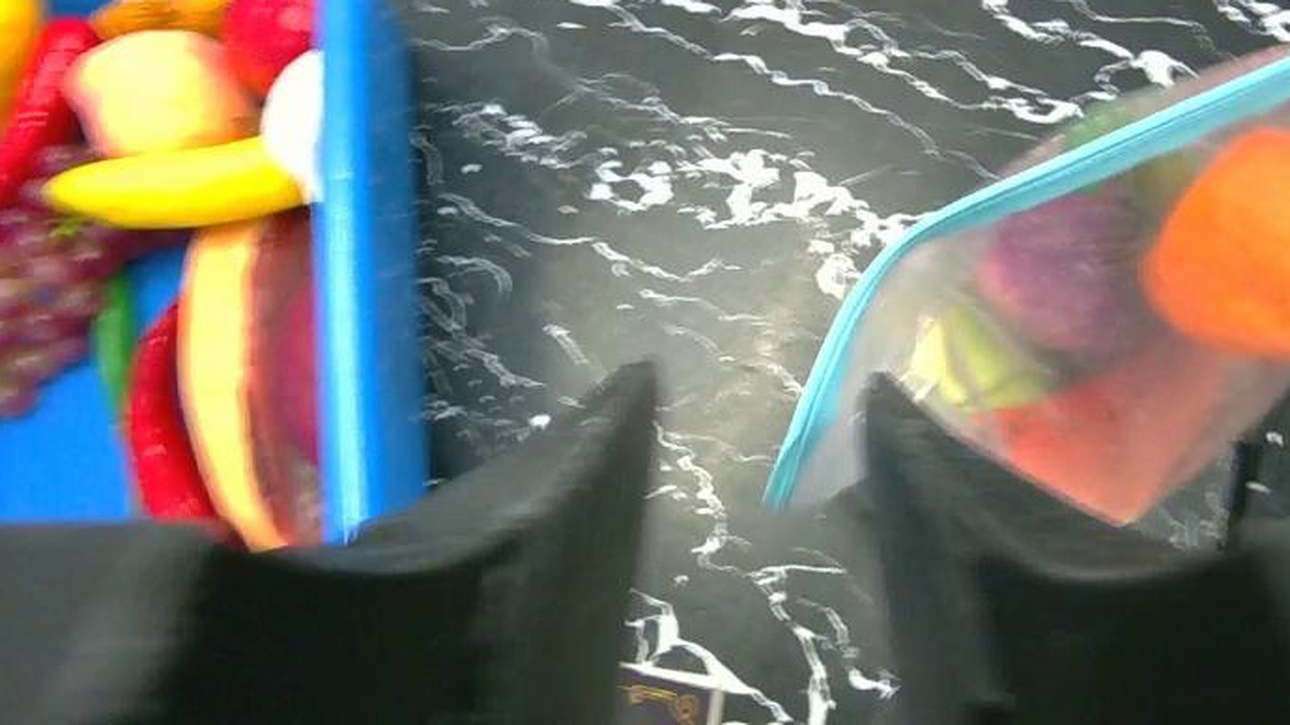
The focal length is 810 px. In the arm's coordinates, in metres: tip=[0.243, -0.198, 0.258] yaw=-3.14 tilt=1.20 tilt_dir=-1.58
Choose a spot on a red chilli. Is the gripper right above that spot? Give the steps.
Red chilli: pixel (40, 126)
Spot straight below the gripper: (755, 493)
Gap right in the image ≈ -0.347 m
Gap up in the image ≈ 0.166 m
Image right, in the arm's axes = (cos(yaw), sin(yaw)) = (cos(-3.14), sin(-3.14)) = (-1.000, -0.002)
Image up, in the arm's axes = (-sin(yaw), cos(yaw)) = (0.002, -1.000)
Move = gap right × image right + gap up × image up = -0.347 × (-1.000, -0.002) + 0.166 × (0.002, -1.000) = (0.347, -0.165) m
Target = tip + move = (0.243, -0.198) + (0.347, -0.165) = (0.590, -0.363) m
Distance to move = √(0.347² + (-0.165)²) = 0.384 m
Lined up (within 0.02 m)? 0.384 ≥ 0.02, so no
